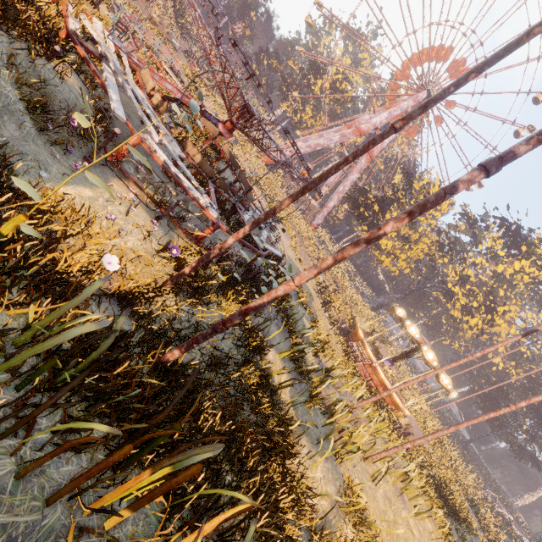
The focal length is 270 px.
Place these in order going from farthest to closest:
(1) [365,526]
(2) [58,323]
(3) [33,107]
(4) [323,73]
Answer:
(4) [323,73] → (1) [365,526] → (3) [33,107] → (2) [58,323]

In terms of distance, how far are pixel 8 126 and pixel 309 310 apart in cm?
1440

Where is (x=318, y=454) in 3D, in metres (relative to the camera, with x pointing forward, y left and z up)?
(8.26, -1.46, -5.59)

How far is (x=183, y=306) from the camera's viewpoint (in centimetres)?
656

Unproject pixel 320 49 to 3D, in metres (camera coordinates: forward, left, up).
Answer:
(76.50, -13.99, 62.51)

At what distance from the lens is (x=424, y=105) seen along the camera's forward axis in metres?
4.53

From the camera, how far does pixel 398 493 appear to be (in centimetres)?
1052

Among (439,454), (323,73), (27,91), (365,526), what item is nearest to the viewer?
(27,91)

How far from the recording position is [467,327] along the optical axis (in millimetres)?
43844

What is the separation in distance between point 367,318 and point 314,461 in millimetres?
40441

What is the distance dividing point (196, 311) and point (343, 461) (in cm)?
724

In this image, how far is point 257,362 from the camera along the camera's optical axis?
7723 mm

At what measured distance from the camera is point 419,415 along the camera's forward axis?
2705 centimetres

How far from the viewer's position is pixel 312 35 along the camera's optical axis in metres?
76.2

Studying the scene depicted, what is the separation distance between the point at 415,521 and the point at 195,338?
12.5 meters

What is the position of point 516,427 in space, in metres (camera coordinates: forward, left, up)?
(45.47, -41.14, -26.22)

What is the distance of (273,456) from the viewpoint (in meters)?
6.40

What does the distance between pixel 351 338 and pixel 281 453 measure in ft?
57.9

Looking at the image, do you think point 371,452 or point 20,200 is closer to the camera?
point 20,200

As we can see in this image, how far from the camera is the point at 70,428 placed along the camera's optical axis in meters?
2.16

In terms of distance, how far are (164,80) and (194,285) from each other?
30.3ft

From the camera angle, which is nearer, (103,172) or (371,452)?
(103,172)

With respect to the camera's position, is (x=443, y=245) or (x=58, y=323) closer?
(x=58, y=323)
